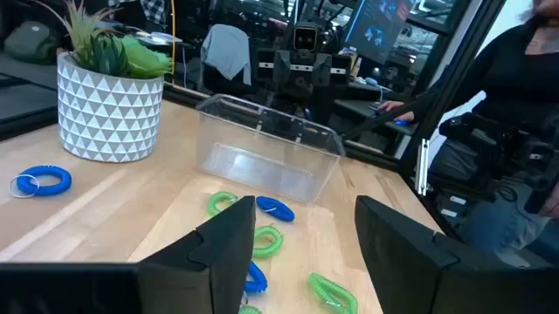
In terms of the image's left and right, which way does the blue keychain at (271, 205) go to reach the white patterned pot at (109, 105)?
Left
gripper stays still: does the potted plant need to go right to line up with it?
Yes
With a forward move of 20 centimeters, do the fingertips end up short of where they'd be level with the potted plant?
Yes
